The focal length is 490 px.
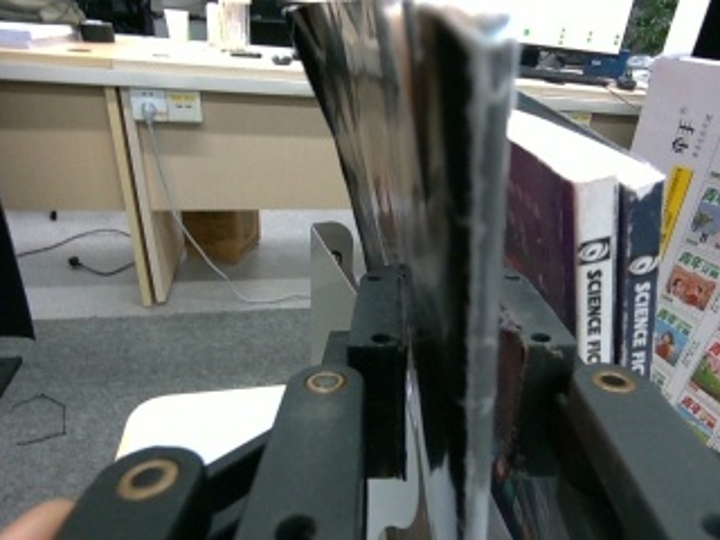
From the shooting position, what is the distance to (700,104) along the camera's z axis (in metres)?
0.219

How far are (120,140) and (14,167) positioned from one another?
0.927 ft

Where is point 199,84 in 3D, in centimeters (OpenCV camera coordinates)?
(-41.3, -48.2, 130.0)

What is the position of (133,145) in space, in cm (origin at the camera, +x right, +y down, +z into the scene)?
(-60.3, -33.6, 135.9)

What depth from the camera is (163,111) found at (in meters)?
1.328

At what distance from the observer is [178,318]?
1.574 metres

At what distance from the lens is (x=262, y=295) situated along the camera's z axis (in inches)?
67.36

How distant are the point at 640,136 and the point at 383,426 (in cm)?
24.2

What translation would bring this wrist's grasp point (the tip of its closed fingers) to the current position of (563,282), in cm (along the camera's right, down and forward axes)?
(1.4, -0.6, -3.7)

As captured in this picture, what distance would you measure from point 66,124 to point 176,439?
125.7 centimetres

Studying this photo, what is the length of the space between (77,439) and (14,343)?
462 millimetres

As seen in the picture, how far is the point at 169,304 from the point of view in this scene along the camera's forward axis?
5.366ft

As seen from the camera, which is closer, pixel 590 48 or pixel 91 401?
pixel 91 401

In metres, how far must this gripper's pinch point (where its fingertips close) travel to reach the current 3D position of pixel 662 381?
0.227

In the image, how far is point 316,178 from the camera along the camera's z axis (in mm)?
1493

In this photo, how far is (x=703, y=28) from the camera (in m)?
1.180

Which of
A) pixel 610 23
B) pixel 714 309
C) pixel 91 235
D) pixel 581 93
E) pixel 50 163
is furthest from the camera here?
pixel 91 235

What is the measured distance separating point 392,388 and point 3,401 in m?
1.475

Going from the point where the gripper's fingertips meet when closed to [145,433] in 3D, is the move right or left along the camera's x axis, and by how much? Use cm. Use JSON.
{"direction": "left", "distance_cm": 16.5}

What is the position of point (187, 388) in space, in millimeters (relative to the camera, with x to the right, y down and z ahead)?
(-444, 308, 1309)

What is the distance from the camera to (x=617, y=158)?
82 mm

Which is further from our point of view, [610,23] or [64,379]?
[610,23]

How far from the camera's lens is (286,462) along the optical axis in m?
0.057

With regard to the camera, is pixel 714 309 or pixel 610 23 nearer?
pixel 714 309

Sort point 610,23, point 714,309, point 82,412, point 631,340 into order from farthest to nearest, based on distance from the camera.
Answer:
point 610,23 > point 82,412 > point 714,309 > point 631,340

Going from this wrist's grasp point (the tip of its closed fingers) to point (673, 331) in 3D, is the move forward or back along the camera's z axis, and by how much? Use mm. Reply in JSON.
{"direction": "forward", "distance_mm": 145}

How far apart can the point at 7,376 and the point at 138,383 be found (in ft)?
1.025
